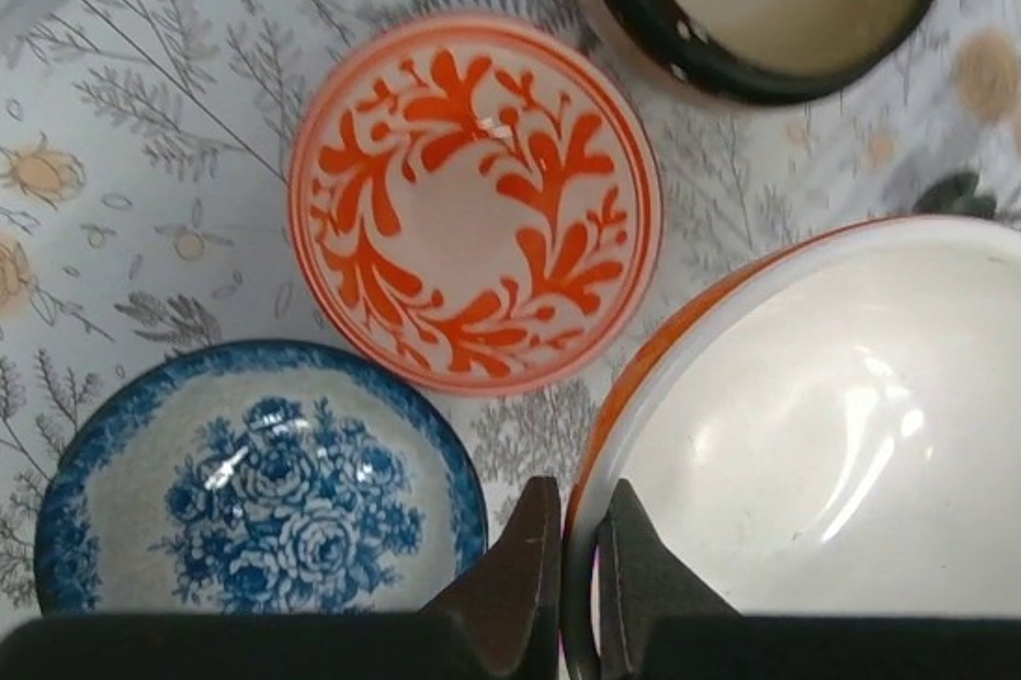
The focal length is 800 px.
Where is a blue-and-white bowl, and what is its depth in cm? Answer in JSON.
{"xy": [263, 489], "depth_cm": 26.4}
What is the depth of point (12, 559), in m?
0.267
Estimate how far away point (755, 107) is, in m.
0.259
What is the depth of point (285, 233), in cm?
28.2
